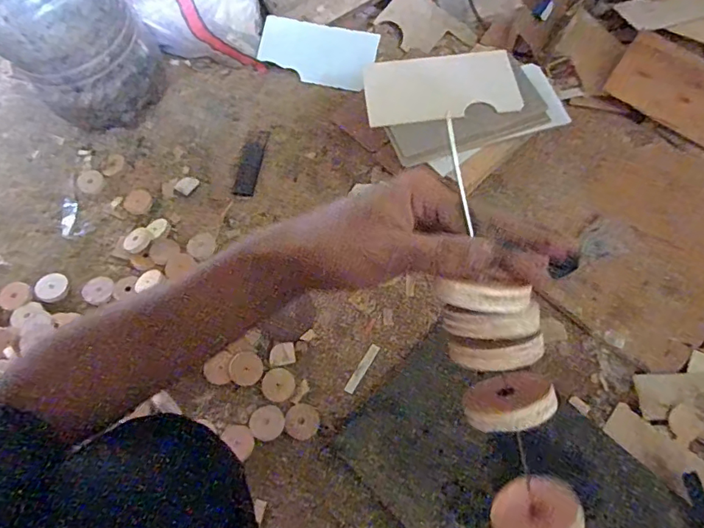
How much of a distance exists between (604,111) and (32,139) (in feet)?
3.90

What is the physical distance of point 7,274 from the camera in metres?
0.90

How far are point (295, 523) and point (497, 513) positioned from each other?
0.46 meters

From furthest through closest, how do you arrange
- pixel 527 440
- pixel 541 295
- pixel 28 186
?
pixel 28 186 → pixel 541 295 → pixel 527 440

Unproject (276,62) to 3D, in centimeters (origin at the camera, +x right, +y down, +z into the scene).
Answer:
(-16.3, -43.7, 104.6)

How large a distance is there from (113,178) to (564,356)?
91.7cm

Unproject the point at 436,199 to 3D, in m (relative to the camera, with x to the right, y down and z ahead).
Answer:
(0.047, -0.036, 0.268)

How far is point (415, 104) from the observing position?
2.570 ft

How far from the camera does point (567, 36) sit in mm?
971

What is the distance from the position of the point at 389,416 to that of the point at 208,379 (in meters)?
0.29

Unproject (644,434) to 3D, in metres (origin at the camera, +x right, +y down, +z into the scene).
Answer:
(0.412, 0.241, 0.679)

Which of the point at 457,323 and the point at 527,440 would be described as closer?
the point at 457,323

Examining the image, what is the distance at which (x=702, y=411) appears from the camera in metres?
0.69

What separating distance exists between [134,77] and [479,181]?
0.71 meters

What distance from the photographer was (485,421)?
0.26 metres

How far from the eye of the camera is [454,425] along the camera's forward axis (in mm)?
697

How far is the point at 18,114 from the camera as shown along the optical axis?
1.09 m

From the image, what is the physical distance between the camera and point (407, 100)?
791 mm

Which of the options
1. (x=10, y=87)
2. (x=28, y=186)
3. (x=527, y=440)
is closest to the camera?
(x=527, y=440)

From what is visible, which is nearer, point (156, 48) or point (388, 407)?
point (388, 407)

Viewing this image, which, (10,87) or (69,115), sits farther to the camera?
(10,87)

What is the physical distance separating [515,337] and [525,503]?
0.12 meters

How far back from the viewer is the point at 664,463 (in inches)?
25.75
